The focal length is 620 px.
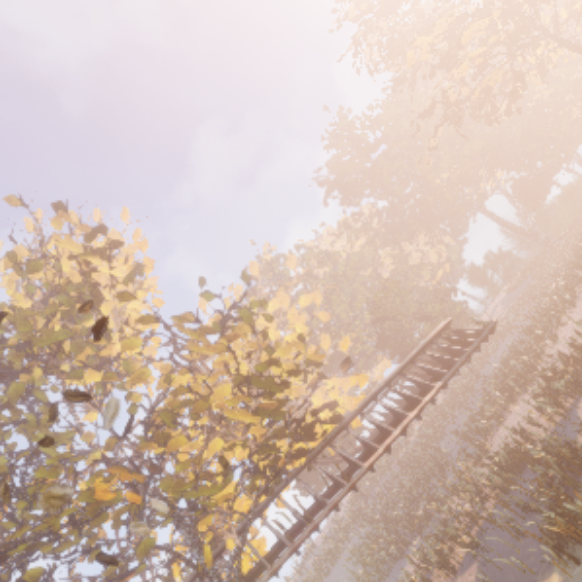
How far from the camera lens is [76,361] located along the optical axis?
70.8 feet

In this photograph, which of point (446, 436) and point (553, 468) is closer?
point (553, 468)

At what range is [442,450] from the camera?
1711 inches

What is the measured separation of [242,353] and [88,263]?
6.92 meters

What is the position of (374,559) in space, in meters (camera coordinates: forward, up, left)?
(40.21, -16.98, -5.44)

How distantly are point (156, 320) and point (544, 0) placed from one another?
3093 cm

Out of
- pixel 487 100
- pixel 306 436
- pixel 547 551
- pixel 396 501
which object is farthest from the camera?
pixel 396 501

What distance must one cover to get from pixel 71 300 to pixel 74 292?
664 mm

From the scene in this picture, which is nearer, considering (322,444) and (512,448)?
(322,444)

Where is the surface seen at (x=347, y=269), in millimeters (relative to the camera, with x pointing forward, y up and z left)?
(65318, 2384, -6096)

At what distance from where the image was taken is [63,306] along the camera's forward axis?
72.6 feet

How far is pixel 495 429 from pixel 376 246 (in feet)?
135

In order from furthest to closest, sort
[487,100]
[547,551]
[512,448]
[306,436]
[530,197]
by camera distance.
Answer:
[530,197] > [487,100] > [512,448] > [306,436] > [547,551]

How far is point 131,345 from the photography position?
59.6 feet

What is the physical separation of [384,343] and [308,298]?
3107 centimetres

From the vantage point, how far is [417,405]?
81.4 feet

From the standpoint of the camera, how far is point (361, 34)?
39962 mm

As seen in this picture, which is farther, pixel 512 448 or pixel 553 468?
pixel 512 448

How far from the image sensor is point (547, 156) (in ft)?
225

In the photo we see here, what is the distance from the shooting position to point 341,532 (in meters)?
58.5

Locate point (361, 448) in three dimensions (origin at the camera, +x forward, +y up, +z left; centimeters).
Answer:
(4294, -1068, -491)

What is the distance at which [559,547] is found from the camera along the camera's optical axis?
1559cm

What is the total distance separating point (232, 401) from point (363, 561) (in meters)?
30.6
